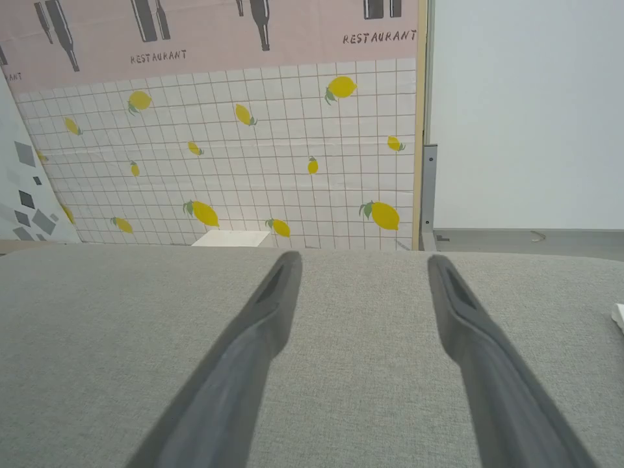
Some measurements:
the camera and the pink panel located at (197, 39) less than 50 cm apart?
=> no
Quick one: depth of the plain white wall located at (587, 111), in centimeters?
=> 80.3 cm
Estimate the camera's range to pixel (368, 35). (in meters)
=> 0.747 m
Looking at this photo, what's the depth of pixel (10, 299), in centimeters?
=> 44.7 cm
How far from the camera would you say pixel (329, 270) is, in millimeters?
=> 407 mm
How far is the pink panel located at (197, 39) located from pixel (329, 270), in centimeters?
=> 78.4 cm
